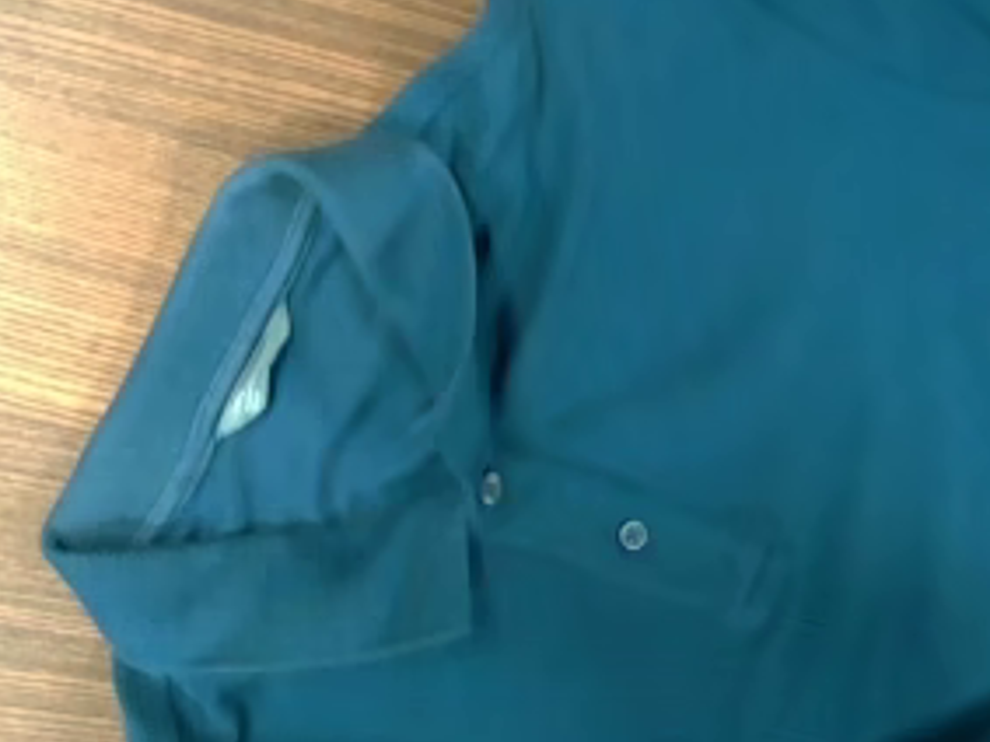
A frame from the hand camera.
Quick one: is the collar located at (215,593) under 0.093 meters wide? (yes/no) no
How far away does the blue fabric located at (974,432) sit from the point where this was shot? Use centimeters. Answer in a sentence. In this image, the depth of the blue fabric located at (974,432) is roughly 45.9 centimeters.
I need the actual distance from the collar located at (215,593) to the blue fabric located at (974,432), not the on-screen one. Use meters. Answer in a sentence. The segment joining the collar located at (215,593) and the blue fabric located at (974,432) has a length of 0.303 meters.
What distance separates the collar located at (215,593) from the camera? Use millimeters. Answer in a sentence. From the viewpoint of this photo, the collar located at (215,593) is 385 millimeters away.
